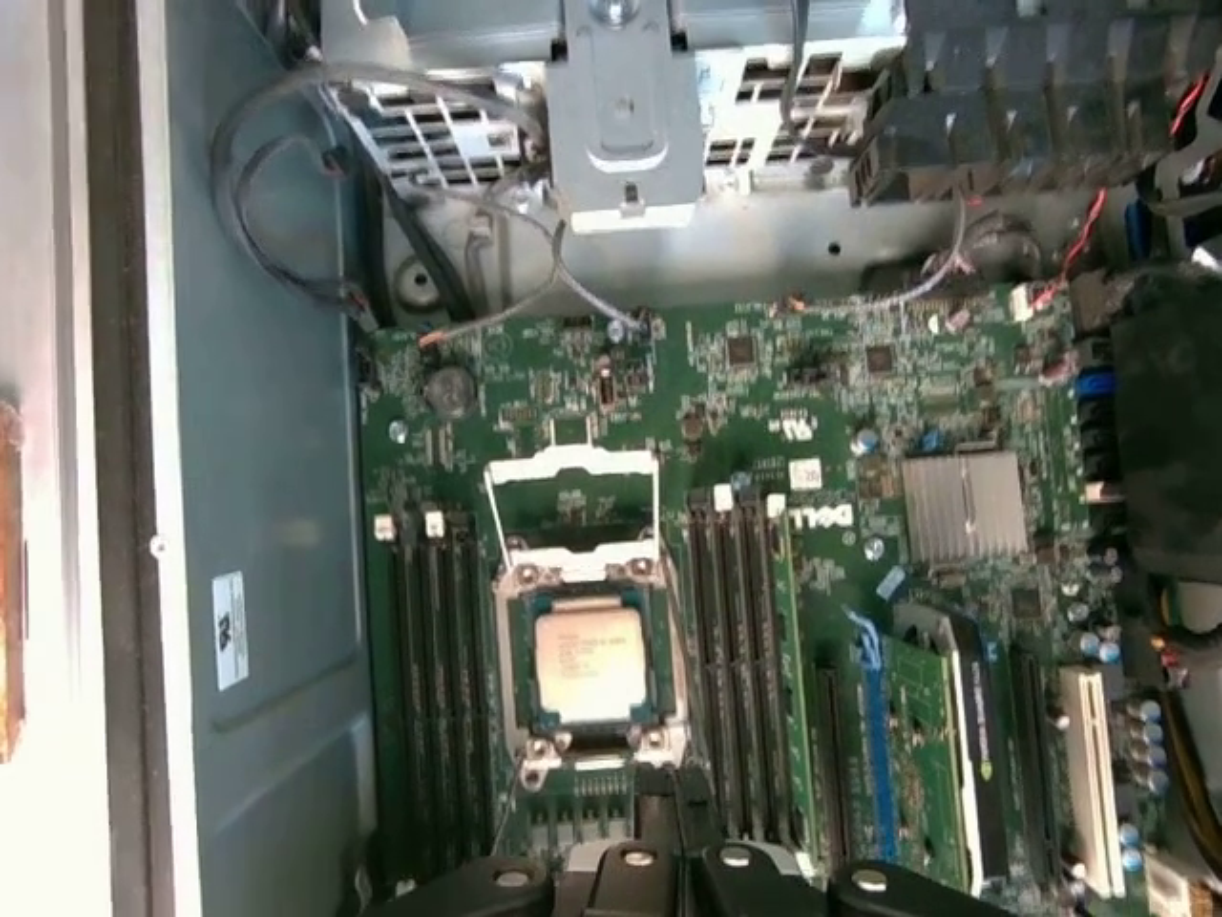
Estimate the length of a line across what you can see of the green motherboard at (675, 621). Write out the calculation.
Real span ≈ 30.9 cm
Edge pixels: (371, 638), (1111, 598)
Span in pixels = √((1111 − 371)² + (638 − 598)²) = 741 px
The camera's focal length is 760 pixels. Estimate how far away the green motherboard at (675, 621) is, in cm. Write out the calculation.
Distance = focal length × real span / span in pixels = 760 × 30.9 / 741 = 31.7 cm
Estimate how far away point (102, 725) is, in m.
0.164
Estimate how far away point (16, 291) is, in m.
0.349
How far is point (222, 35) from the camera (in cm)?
21.2
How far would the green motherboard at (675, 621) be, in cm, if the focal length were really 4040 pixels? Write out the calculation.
Distance = focal length × real span / span in pixels = 4040 × 30.9 / 741 = 168.5 cm
